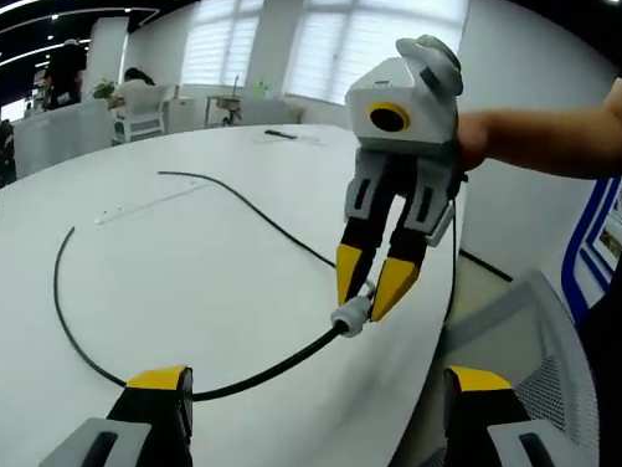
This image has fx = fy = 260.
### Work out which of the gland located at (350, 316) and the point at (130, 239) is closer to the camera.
It's the gland located at (350, 316).

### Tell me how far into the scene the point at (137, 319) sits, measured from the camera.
The depth is 24.9 cm.

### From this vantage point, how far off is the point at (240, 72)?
Estimated at 308.5 cm.

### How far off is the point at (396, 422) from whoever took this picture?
That's 20.7 cm.

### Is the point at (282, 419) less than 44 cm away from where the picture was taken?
Yes.

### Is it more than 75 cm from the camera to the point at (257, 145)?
Yes.

